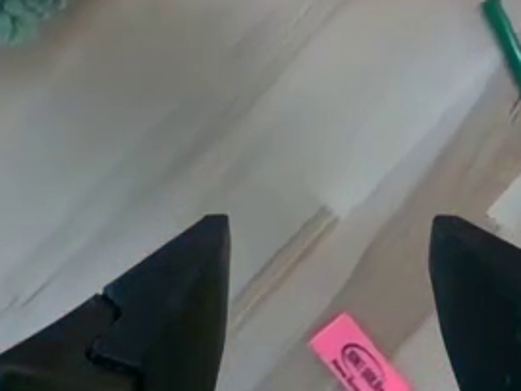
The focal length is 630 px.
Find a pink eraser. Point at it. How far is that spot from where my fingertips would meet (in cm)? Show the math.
Where the fingertips would meet: pixel (342, 247), depth ≈ 11.0 cm
Pink eraser: pixel (359, 368), depth ≈ 26.7 cm
Forward = object depth − fingertip depth = 26.7 − 11.0 = 15.7 cm
Right of the fingertips ≈ 2.2 cm
Down from the fingertips ≈ 8.0 cm
Distance = √(forward² + right² + down²) = √(15.7² + 2.2² + 8.0²) = 17.8 cm
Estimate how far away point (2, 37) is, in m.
0.20
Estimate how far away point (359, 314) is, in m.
0.27
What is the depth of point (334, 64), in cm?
28.4
